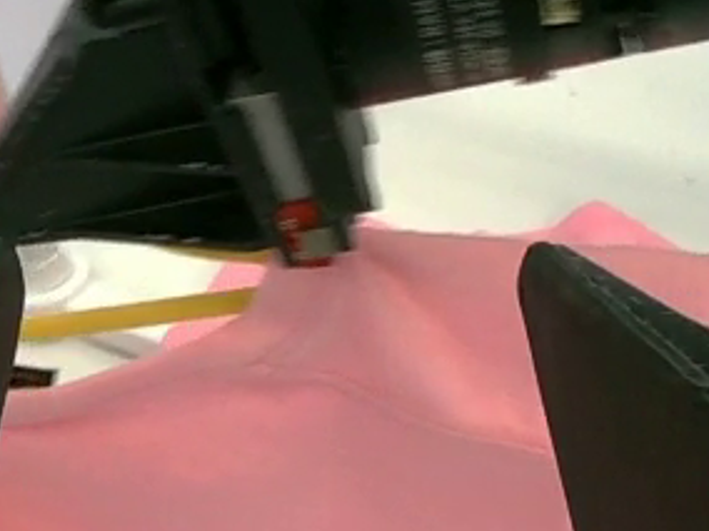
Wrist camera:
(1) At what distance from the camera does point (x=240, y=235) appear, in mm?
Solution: Approx. 216 mm.
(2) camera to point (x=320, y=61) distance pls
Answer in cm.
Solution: Approx. 16.0 cm.
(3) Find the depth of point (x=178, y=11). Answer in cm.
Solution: Approx. 16.1 cm.
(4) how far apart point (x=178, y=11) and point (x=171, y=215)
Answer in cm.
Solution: Approx. 6.8 cm.
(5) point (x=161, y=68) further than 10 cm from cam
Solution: Yes.
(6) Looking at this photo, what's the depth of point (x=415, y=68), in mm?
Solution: Approx. 172 mm.
